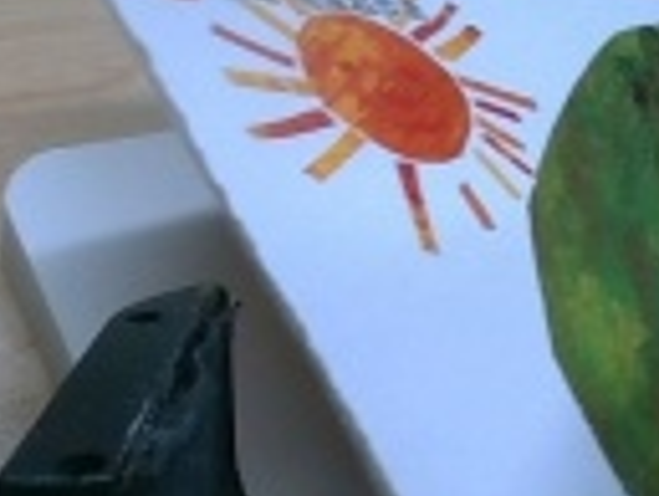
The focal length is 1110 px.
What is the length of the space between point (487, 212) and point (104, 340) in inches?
1.73

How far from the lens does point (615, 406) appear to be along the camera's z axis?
3.96 inches

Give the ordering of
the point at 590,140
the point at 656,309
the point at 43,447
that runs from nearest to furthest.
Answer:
the point at 43,447, the point at 656,309, the point at 590,140

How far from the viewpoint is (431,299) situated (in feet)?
0.32

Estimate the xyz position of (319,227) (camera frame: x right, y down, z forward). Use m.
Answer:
(-0.001, -0.002, 0.097)

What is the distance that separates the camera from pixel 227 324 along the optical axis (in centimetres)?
9.6

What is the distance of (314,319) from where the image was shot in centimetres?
9.0

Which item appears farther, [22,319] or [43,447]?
[22,319]

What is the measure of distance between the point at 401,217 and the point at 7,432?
58mm

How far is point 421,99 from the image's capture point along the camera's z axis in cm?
12.5

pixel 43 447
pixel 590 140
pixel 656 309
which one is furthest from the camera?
pixel 590 140

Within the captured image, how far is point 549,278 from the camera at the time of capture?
0.366ft

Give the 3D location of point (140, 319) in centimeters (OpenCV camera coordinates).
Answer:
(-1.6, 0.6, 9.4)

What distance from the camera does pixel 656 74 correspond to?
16.6cm

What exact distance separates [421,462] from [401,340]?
12 millimetres

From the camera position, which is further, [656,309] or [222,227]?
[222,227]

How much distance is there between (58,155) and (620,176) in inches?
2.91

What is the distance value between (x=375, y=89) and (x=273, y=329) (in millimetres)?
33

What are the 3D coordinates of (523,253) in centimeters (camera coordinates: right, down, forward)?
(2.0, 0.1, 11.3)

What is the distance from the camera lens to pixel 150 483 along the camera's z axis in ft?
0.23

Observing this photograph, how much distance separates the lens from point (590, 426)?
97 mm

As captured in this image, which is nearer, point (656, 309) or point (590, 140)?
point (656, 309)
